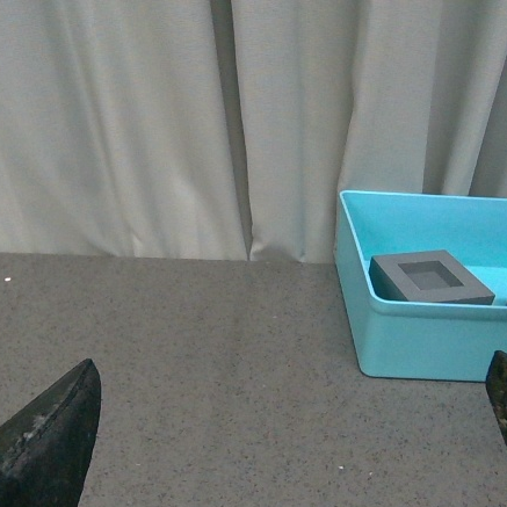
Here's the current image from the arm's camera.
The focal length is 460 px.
does the square-recess cube seen at (419,275) fall within 0.6 metres of gripper tips
Format: JSON
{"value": true}

How far does the hand have to reach forward to get level with the box seen at (403,339)? Answer in metres. Format: JSON
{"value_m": 0.268}

Would a move to the left bring the gripper in line with the box seen at (403,339)? Format: JSON
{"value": false}

